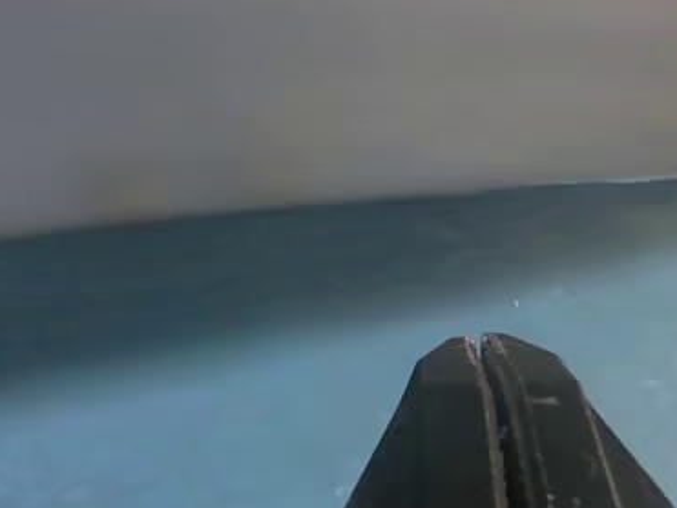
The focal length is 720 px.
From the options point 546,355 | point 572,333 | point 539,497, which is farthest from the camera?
point 572,333

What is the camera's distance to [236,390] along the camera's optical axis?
0.316 m

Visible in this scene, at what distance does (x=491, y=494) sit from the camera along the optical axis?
0.064 metres

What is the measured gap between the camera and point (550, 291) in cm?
42.9

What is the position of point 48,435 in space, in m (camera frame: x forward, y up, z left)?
(0.282, -0.071, 0.112)

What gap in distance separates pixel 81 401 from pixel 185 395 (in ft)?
0.136

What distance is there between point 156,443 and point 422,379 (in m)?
0.224

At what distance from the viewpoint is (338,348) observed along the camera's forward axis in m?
0.351

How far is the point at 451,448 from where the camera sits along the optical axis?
0.229 feet

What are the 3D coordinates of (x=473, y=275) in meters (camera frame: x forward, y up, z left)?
(0.439, -0.014, -0.084)

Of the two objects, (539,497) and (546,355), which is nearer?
(539,497)

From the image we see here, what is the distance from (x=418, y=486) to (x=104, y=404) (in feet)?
0.854

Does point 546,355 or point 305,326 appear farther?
point 305,326

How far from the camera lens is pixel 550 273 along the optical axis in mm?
450

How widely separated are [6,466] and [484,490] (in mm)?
249

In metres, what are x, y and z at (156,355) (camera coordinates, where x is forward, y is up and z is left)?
(0.333, -0.047, 0.082)

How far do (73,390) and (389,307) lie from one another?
0.165 meters

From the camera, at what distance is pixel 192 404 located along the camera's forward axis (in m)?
0.305

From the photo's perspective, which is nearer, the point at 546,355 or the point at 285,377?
the point at 546,355

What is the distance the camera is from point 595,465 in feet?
0.222

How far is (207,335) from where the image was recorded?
351mm

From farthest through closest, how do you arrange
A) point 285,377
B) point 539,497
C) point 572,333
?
point 572,333, point 285,377, point 539,497
